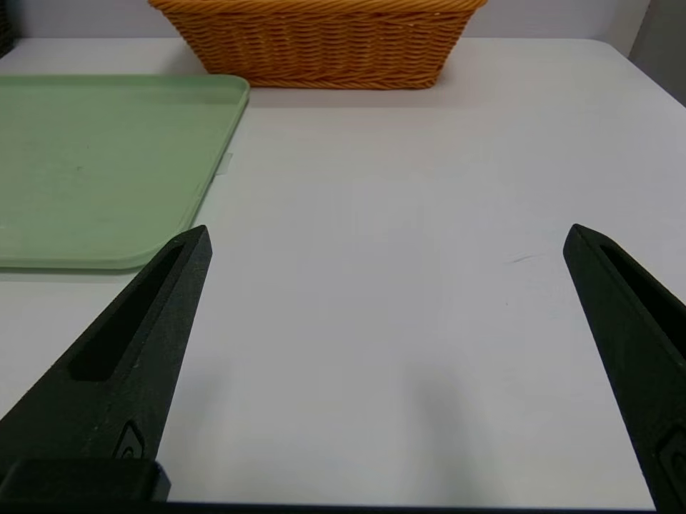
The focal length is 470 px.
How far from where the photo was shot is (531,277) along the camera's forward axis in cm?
25.6

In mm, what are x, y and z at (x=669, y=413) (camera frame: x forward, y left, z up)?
(76, -55, -26)

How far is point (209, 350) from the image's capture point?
8.79 inches

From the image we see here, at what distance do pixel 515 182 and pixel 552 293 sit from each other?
10.8 cm

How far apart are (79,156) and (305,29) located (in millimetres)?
211

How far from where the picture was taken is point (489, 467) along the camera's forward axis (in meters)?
0.18

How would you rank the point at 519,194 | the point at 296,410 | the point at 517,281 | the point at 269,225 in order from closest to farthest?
the point at 296,410
the point at 517,281
the point at 269,225
the point at 519,194

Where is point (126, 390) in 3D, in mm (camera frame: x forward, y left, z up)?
(73, 34, -21)

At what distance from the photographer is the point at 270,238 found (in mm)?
284

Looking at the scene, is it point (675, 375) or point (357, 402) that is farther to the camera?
point (357, 402)

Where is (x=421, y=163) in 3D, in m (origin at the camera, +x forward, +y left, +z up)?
(0.346, -0.058, 0.069)

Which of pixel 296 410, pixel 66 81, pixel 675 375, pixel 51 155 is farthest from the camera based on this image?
pixel 66 81

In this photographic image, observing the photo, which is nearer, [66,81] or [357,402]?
[357,402]

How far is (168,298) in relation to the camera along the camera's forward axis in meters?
0.09

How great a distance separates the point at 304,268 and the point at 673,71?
63.0 centimetres

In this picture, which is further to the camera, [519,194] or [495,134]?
[495,134]

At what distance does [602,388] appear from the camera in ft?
0.67

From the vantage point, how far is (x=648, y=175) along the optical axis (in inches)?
13.06

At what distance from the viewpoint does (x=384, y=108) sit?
0.41 meters

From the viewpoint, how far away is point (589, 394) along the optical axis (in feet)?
0.66

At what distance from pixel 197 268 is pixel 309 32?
35.2 centimetres

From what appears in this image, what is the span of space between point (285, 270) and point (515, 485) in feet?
0.51

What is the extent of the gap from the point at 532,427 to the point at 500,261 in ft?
0.33
